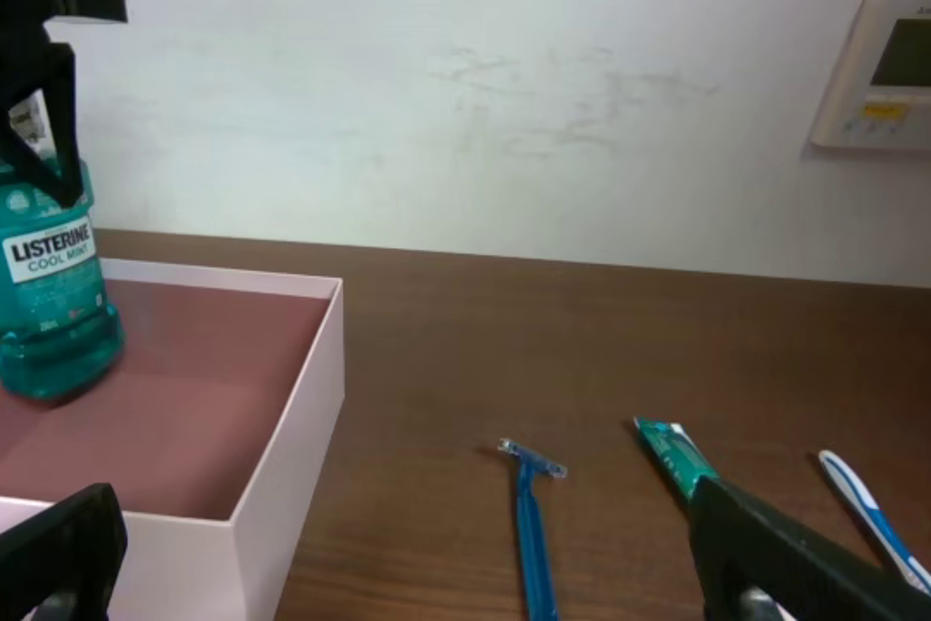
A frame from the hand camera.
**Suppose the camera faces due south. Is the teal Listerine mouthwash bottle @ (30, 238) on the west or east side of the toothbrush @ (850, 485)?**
east

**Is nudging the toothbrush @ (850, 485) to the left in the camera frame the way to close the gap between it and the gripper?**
yes

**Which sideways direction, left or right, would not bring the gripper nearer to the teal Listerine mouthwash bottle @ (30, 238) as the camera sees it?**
right

